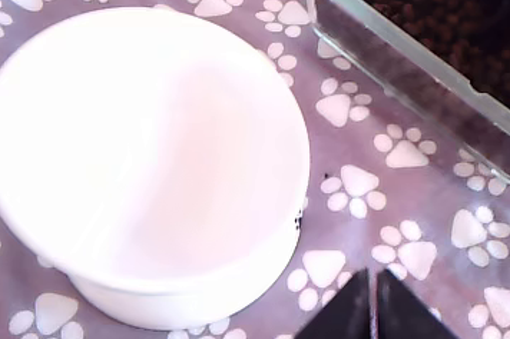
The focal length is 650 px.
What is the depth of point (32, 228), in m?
0.233
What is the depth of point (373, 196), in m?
0.342
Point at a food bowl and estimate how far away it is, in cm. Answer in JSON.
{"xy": [142, 140], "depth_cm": 30.1}
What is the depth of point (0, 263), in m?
0.309
